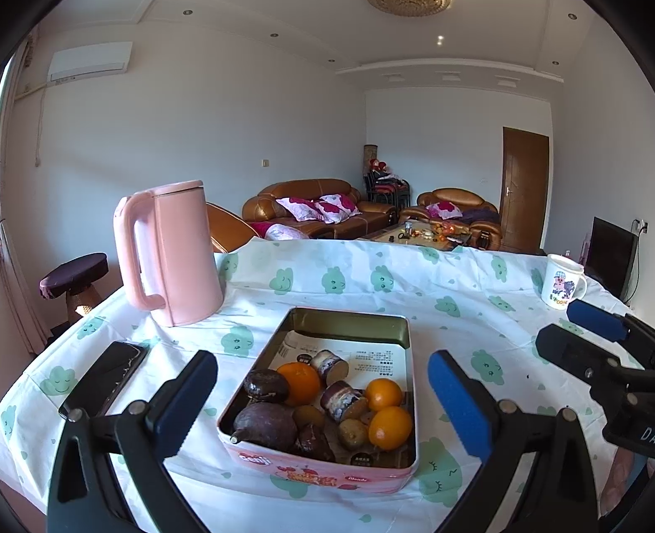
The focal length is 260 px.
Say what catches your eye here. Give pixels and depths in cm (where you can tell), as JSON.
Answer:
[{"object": "desk", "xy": [371, 286], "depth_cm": 47.2}, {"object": "printed white mug", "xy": [562, 286]}, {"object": "black phone", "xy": [105, 377]}, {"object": "pink kettle", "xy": [174, 253], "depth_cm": 32.5}]

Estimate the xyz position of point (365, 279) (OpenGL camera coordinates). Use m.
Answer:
(0.073, -0.025, -0.481)

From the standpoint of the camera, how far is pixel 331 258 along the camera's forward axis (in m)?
0.508

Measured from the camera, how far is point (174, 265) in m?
0.328

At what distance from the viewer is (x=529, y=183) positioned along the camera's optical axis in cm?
316.6

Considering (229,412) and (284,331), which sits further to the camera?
(284,331)

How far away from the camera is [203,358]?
90mm

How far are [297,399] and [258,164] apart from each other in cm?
300.3

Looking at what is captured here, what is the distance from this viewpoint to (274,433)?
0.150 metres

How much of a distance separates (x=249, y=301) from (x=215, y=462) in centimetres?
27.0

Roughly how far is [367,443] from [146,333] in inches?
13.70

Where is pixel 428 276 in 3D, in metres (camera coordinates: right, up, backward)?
(0.202, -0.018, -0.485)

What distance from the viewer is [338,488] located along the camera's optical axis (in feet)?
0.462

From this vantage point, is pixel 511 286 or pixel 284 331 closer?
pixel 284 331

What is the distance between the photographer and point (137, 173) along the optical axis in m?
1.674

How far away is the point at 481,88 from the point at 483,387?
16.705 ft

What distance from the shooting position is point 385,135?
4.384 meters

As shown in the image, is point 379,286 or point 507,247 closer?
point 379,286
